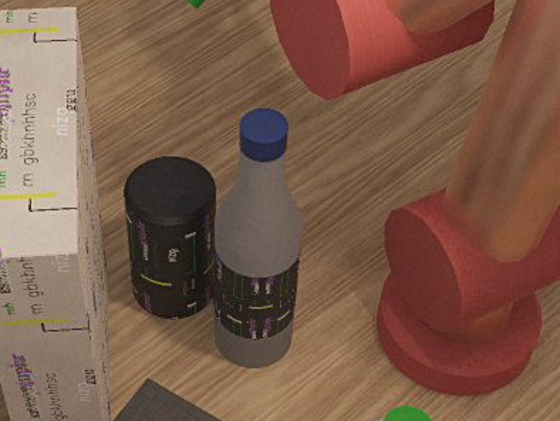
Input: Give me the range from the camera to the can at <171, 235>. I need it in millimetres. Roughly is fine. Leave out the unit.
Output: 807
Input: Which is at a greater distance from the camera, point <347, 61> or point <236, 228>?
Output: point <236, 228>
Input: What is the depth value of point <451, 379>, in millimetres? Roughly is fine. Leave out the unit.
Output: 840
Input: Please give distance of point <179, 279> from the can at <171, 235>. I need it in millimetres. Roughly is fine. Leave out the unit.
Output: 53
Input: Camera distance of point <132, 413>, in millimetres? Roughly is fine. Leave out the unit.
Output: 835
Input: quick check: point <192, 140> or point <311, 380> closer to cam?
Output: point <311, 380>
Input: What depth does the camera see point <179, 279> at, in millimetres? Roughly is fine. Leave out the unit.
Output: 848
